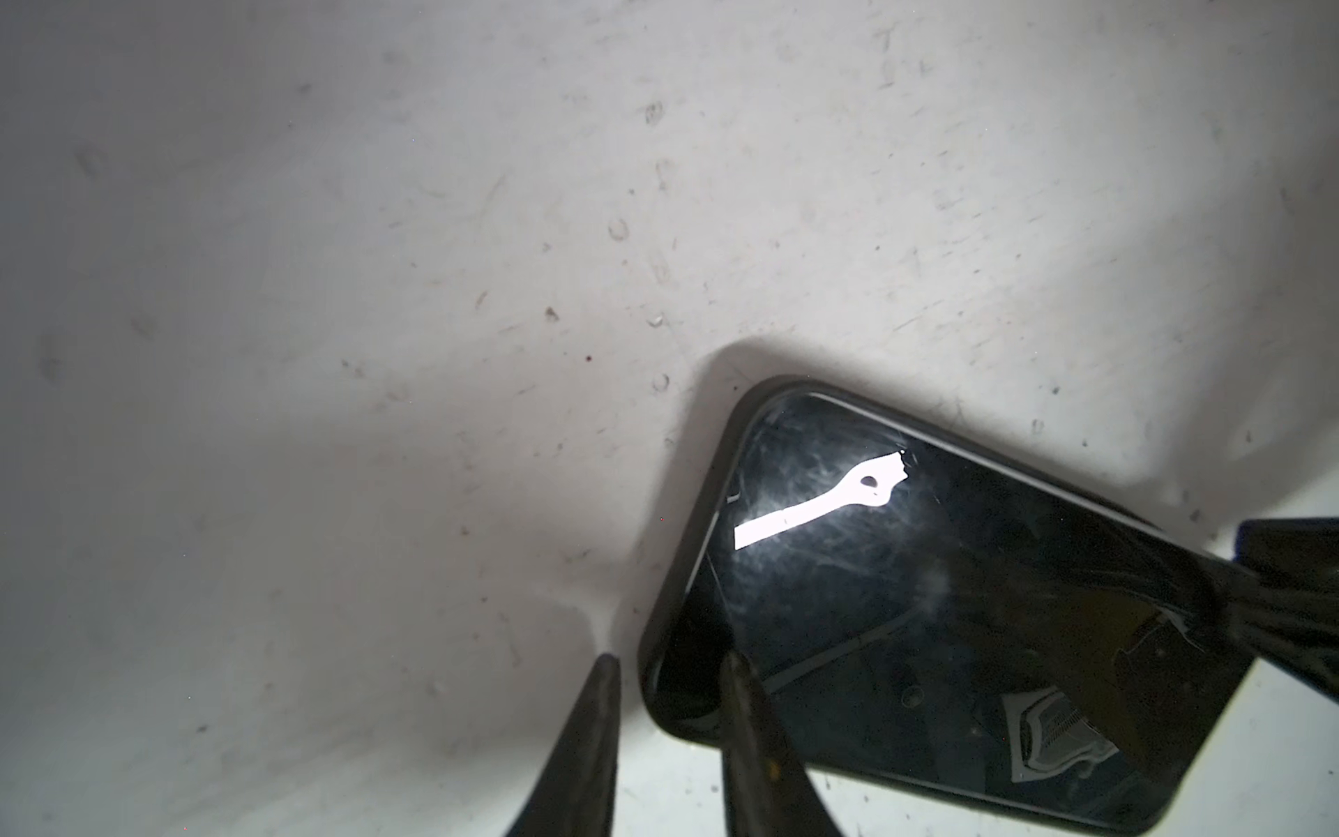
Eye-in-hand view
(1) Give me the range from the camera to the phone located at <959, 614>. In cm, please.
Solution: 10.5
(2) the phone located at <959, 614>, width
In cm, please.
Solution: 7.4
